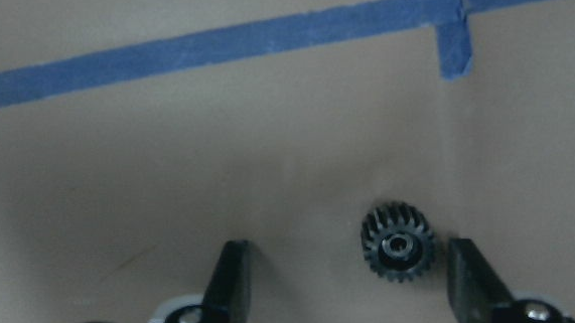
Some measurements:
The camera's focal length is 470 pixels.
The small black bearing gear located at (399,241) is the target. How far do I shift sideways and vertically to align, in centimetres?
right by 1.5; up by 1.4

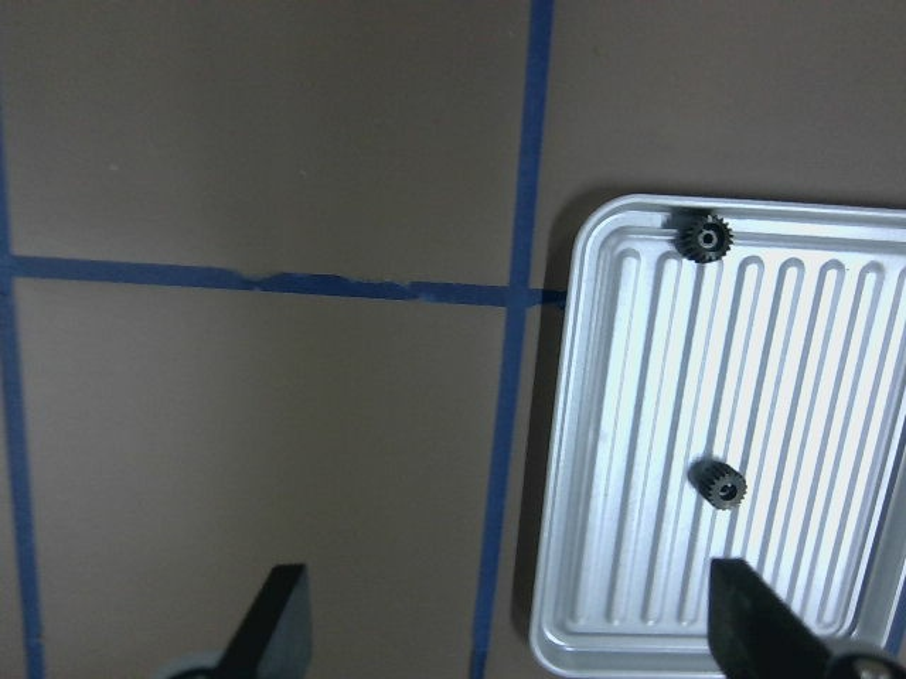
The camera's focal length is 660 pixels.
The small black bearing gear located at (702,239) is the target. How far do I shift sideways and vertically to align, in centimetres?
right by 10.2; up by 8.7

